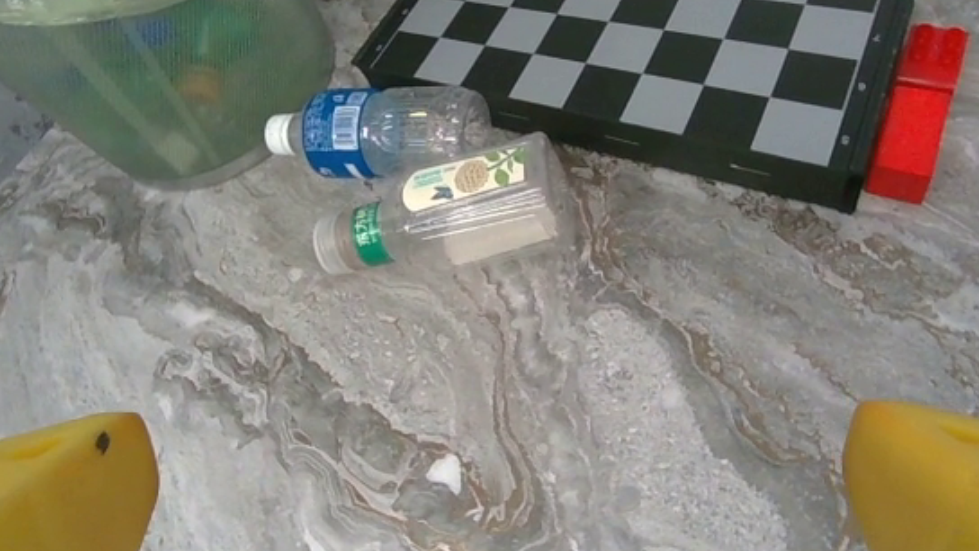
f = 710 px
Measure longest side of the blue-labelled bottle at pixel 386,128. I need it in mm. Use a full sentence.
The estimated length of the blue-labelled bottle at pixel 386,128 is 168 millimeters.
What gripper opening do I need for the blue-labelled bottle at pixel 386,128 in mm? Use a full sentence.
The real width of the blue-labelled bottle at pixel 386,128 is roughly 60 millimeters.
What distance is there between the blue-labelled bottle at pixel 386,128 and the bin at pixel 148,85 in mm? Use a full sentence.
The distance separating the blue-labelled bottle at pixel 386,128 and the bin at pixel 148,85 is roughly 163 millimeters.
